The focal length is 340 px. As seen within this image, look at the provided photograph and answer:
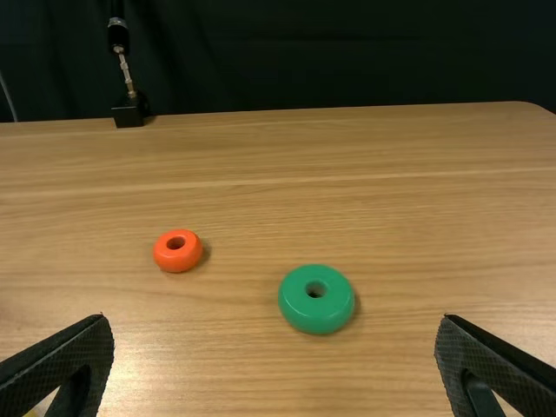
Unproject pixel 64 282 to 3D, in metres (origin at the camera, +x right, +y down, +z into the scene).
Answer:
(-0.186, 0.065, 0.298)

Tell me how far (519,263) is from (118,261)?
14.37 inches

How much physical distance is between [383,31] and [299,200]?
1.413 ft

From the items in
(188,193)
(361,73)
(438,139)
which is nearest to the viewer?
(188,193)

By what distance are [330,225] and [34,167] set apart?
42.0 cm

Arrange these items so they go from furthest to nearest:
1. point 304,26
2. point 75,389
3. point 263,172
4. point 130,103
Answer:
1. point 304,26
2. point 130,103
3. point 263,172
4. point 75,389

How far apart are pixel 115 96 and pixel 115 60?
73 millimetres

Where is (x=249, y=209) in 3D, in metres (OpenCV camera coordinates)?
(-0.025, 0.000, 0.374)

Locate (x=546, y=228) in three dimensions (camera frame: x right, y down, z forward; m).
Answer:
(0.274, 0.018, 0.333)

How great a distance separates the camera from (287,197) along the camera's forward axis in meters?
0.390

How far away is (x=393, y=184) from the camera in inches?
15.84

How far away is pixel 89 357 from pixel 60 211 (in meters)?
0.361

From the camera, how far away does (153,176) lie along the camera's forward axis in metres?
0.436

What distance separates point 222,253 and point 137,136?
0.313 m

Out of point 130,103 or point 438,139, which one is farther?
point 130,103

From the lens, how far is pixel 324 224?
1.144 feet

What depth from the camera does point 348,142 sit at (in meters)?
0.495

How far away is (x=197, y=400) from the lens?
0.706ft

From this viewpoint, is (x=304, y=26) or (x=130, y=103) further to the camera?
(x=304, y=26)

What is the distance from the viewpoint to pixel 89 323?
0.085m

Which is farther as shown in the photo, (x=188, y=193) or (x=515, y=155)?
(x=515, y=155)

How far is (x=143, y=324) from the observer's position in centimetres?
26.2

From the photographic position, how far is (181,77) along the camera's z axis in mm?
684
